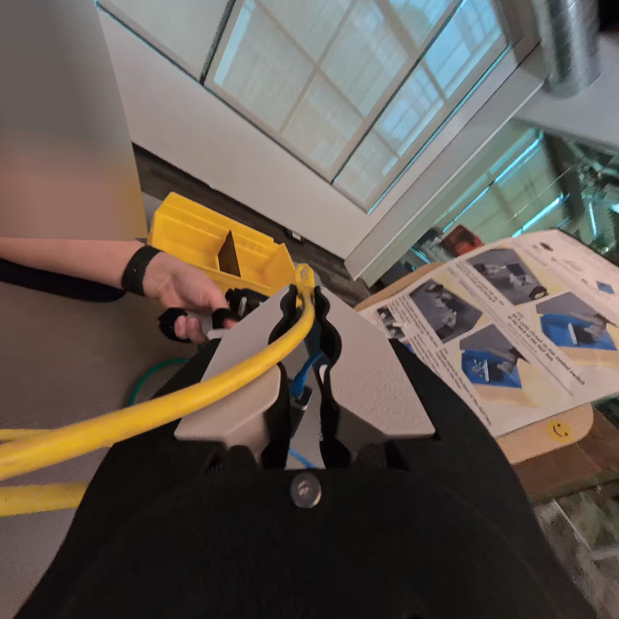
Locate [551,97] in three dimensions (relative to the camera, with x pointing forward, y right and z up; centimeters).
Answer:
(249.1, 231.8, 203.7)

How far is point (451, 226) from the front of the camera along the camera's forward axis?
416.3 cm

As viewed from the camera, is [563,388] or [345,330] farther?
[563,388]

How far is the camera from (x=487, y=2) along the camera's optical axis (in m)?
2.332

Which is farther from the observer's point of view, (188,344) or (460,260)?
(460,260)

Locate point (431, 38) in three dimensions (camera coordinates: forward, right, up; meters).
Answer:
(2.403, 1.129, 2.507)

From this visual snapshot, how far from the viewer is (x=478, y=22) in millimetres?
2414

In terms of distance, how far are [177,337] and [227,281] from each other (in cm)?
15.9

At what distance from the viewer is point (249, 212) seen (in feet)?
9.715

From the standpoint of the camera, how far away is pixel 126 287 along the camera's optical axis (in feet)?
1.119

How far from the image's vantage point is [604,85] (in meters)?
2.208

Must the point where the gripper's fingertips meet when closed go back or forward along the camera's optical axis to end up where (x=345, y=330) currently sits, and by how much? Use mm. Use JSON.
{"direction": "back", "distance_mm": 54}

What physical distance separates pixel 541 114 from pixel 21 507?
3.895m

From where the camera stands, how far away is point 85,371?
0.314 m

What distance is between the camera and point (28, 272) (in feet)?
1.111

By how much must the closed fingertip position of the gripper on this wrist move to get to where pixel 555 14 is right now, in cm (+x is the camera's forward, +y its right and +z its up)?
(175.6, 180.9, 215.9)

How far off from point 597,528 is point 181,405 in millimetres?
5043

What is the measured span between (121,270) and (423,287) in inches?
19.30

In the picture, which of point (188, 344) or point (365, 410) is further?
point (188, 344)

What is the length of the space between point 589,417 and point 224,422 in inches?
17.65

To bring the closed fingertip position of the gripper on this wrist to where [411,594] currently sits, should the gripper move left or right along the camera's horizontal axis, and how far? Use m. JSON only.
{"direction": "right", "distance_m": 0.017}

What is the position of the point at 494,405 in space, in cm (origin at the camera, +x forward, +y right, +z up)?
(36.2, 25.8, -13.3)

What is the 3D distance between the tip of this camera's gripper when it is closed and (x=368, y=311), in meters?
0.403

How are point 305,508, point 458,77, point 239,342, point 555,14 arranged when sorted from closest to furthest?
point 305,508
point 239,342
point 555,14
point 458,77

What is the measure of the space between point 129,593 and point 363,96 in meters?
3.382

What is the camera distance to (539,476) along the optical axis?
1.948 m

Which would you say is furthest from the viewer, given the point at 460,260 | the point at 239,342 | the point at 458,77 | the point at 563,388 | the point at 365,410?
the point at 458,77
